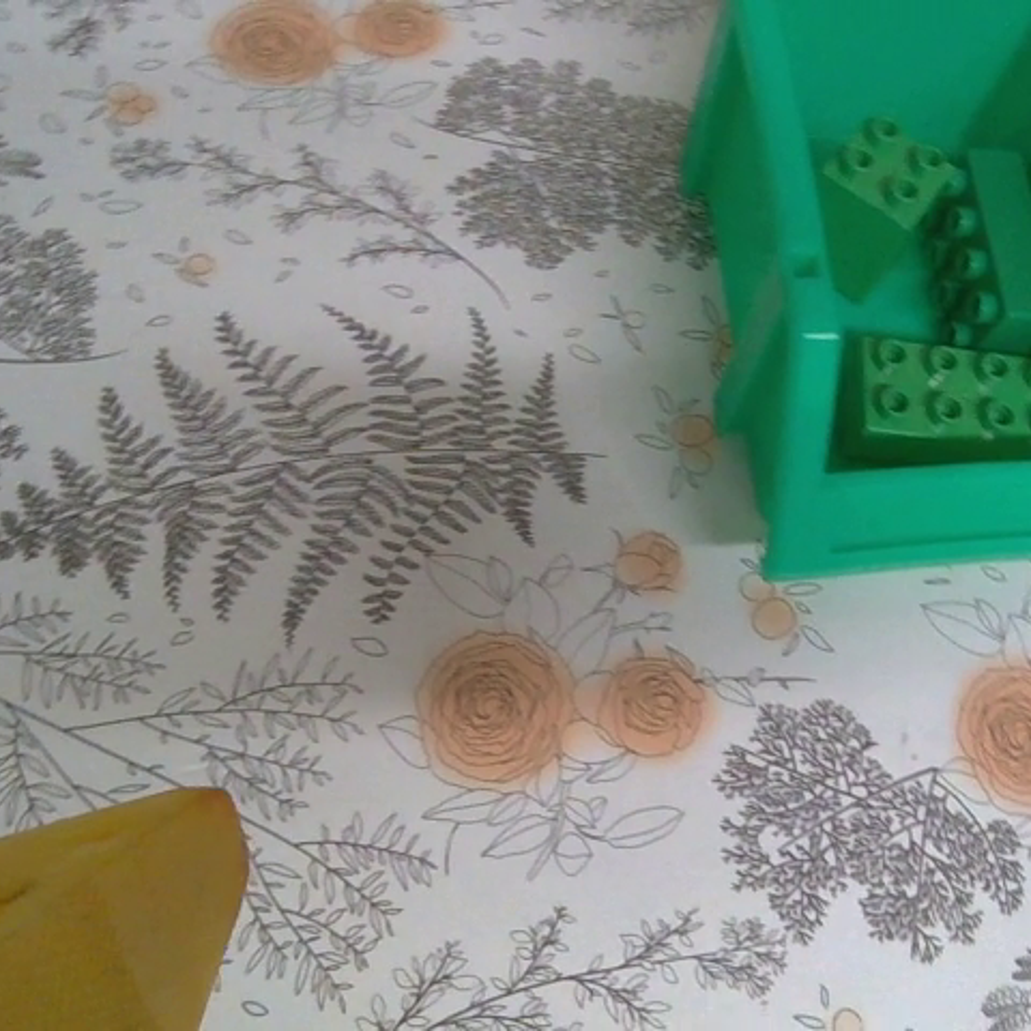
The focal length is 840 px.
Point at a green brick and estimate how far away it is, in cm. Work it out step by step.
Pixel: (995, 288)
Endpoints: (967, 182), (1012, 352)
Size in the image = √((1012 − 967)² + (352 − 182)²) = 176 px
Real size ≈ 5.7 cm
Depth = focal length × real size / size in the image = 840 × 5.7 / 176 = 27.2 cm
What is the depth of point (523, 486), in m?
0.24
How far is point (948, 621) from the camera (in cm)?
24.5
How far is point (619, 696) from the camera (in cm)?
22.3
